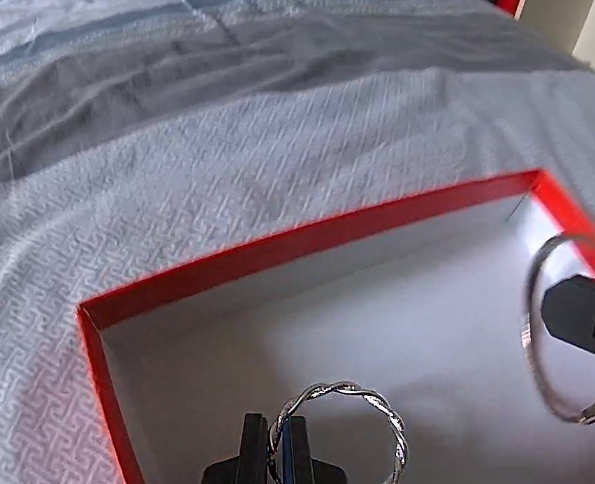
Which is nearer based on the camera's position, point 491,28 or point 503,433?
point 503,433

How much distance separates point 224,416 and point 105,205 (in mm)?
117

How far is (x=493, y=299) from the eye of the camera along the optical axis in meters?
0.178

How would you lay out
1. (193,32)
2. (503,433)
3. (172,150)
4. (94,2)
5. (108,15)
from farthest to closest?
(94,2) > (108,15) > (193,32) > (172,150) > (503,433)

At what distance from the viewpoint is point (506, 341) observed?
6.53 inches

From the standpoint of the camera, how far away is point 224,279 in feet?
0.443

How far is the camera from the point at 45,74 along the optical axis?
285mm

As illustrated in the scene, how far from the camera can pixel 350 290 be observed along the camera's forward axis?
16.8 centimetres

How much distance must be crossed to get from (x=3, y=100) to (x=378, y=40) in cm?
31.1

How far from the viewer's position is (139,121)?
0.775 ft

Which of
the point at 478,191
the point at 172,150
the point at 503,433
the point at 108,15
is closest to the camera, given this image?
the point at 503,433

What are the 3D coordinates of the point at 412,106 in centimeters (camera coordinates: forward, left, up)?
(26.4, -7.4, 9.0)

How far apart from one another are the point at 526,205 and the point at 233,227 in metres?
0.144

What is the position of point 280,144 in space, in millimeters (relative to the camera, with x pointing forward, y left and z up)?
(224, 9, 51)

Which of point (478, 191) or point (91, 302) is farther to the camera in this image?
point (478, 191)

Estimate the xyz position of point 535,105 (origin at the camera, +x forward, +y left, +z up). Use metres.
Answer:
(0.314, -0.200, 0.123)

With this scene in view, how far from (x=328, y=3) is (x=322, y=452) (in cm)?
44.9

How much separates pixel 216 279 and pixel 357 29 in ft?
1.069

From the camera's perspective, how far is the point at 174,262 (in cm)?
17.1

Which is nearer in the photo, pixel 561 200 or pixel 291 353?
pixel 291 353

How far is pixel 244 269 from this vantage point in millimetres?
137

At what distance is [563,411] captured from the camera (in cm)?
14.9

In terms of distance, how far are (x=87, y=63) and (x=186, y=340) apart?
0.879 ft
